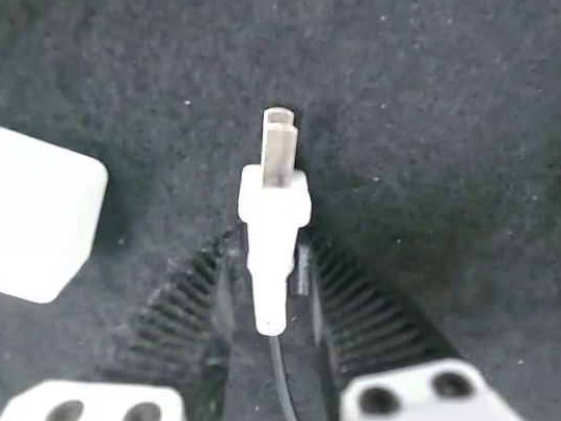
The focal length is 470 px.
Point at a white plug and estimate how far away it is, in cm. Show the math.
Pixel: (273, 199)
Endpoints: (248, 225), (309, 216)
Apparent size = √((309 - 248)² + (225 - 216)²) = 62 px
Real size ≈ 1.4 cm
Depth = focal length · real size / apparent size = 470 · 1.4 / 62 = 10.6 cm
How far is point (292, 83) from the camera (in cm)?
10.3
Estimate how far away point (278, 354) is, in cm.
13.6
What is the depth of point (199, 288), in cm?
10.2
